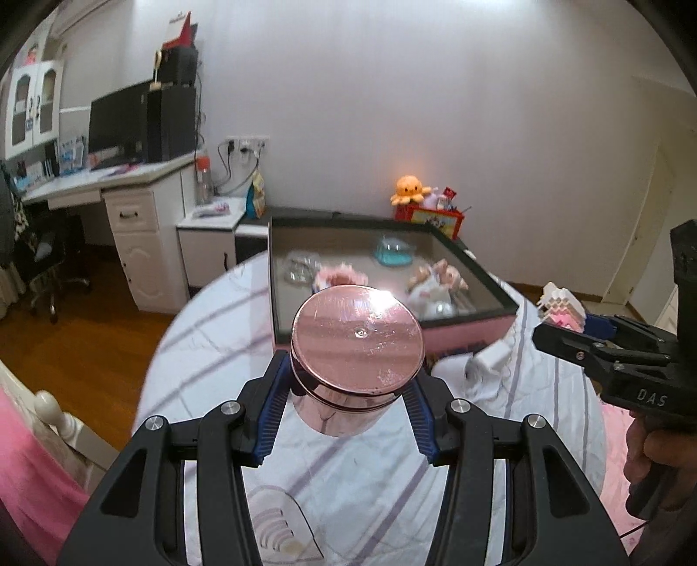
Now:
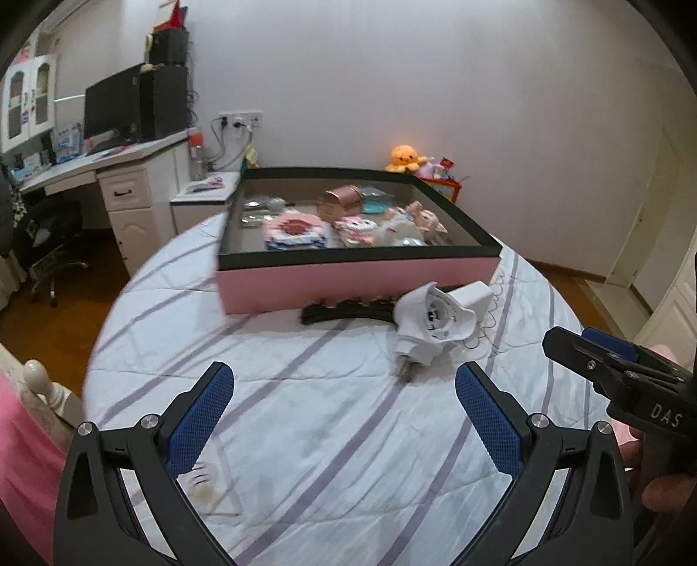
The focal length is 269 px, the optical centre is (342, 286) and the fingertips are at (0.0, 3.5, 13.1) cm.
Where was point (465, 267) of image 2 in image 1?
[488, 327]
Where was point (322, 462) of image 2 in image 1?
[385, 507]
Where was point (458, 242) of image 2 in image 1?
[482, 303]
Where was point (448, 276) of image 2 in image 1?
[474, 336]
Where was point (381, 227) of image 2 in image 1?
[414, 290]
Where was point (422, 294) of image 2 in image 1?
[462, 364]
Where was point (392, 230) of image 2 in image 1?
[426, 294]
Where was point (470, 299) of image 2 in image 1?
[495, 360]
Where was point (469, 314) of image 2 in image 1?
[495, 376]
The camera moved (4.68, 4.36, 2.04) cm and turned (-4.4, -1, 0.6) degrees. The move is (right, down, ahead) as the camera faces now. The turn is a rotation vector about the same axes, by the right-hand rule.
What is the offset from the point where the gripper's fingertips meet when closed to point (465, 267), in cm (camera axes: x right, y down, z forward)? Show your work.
In image 1: (488, 327)
Lens distortion: too large to triangulate
Depth ≈ 24.8 cm
Right of the camera ≈ 12.3 cm
Down from the camera ≈ -1.9 cm
Offset = (right, down, depth) - fingertips = (12.3, -1.9, 24.8) - (0.0, 3.5, 13.1) = (12.3, -5.4, 11.7) cm
Between the fingers? no
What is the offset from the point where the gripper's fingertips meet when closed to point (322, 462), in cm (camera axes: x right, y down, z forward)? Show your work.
In image 1: (385, 507)
Lens distortion: too large to triangulate
Depth ≈ 13.2 cm
Right of the camera ≈ -1.2 cm
Down from the camera ≈ 10.2 cm
Offset = (right, down, depth) - fingertips = (-1.2, 10.2, 13.2) - (0.0, 3.5, 13.1) = (-1.2, 6.7, 0.1) cm
Between the fingers? no
